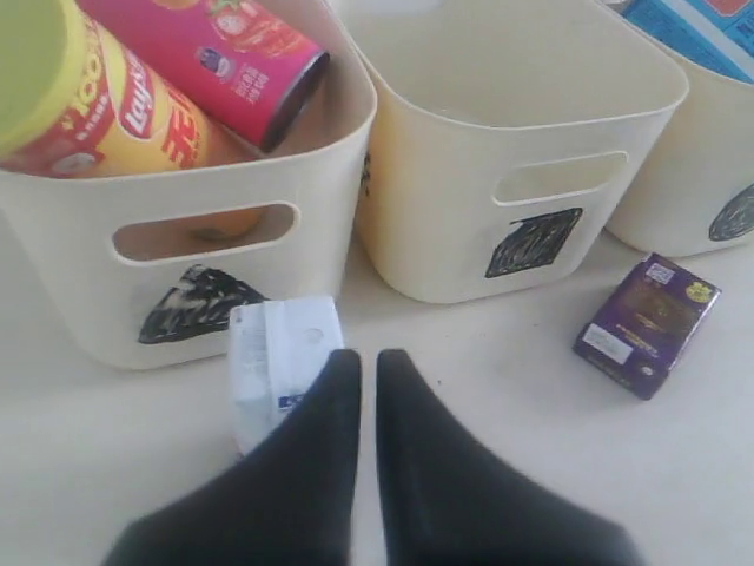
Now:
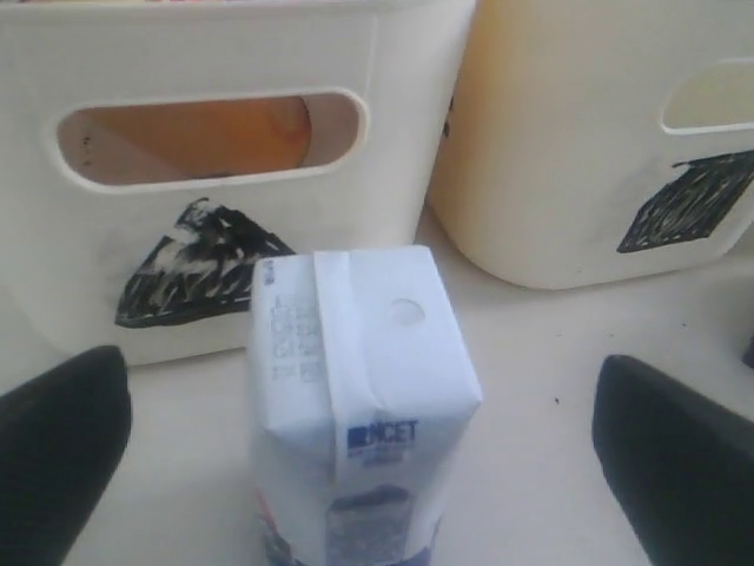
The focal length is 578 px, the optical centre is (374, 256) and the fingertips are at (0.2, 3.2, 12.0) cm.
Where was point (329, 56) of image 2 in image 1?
[273, 187]
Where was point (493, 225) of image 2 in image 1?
[400, 260]
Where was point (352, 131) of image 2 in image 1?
[290, 220]
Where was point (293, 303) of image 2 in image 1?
[252, 333]
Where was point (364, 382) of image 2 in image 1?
[288, 374]
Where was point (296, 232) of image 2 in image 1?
[257, 279]
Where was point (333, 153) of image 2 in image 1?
[279, 233]
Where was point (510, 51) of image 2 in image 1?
[398, 158]
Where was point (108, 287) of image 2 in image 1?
[134, 319]
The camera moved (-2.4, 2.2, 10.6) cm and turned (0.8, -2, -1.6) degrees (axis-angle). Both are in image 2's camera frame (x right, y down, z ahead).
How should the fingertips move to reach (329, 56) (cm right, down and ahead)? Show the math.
Same point in image 1: (273, 187)
Lens distortion: small
With the camera's turn undone = (273, 187) rotated by (-0.8, 2, 1.6) degrees = (296, 193)
Disparity in y = 193 - 56 = 137 px
Pixels from centre = 193 - 256 = -63 px
Depth = (focal length × move down - pixels from centre × move ahead) / disparity = (578 × 2.2 - (-63) × 10.6) / 137 = (1271.6 - (-667.8)) / 137 = 1939.4 / 137 = 14.2 cm
Right of the camera = (x - centre x) × depth / focal length = (329 - 374) × 14.2 / 578 = -1.1 cm
Down from the camera = (y - centre y) × depth / focal length = (56 - 256) × 14.2 / 578 = -4.9 cm
Offset = (right, down, depth) - fingertips = (-1.1, -4.9, 14.2) - (0.2, 3.2, 12.0) = (-1.3, -8.1, 2.2) cm
Between the fingers? no
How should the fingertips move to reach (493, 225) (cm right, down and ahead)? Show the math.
Same point in image 1: (400, 260)
Lens distortion: small
With the camera's turn undone = (400, 260) rotated by (-0.8, 2, 1.6) degrees = (420, 269)
Disparity in x = 420 - 493 = -73 px
Pixels from centre = 420 - 374 = 46 px
Depth = (focal length × move right - pixels from centre × move ahead) / disparity = (578 × (-2.4) - 46 × 10.6) / (-73) = (-1387.2 - 487.6) / (-73) = -1874.8 / (-73) = 25.7 cm
Right of the camera = (x - centre x) × depth / focal length = (493 - 374) × 25.7 / 578 = 5.3 cm
Down from the camera = (y - centre y) × depth / focal length = (225 - 256) × 25.7 / 578 = -1.4 cm
Offset = (right, down, depth) - fingertips = (5.3, -1.4, 25.7) - (0.2, 3.2, 12.0) = (5.1, -4.6, 13.7) cm
Between the fingers? no
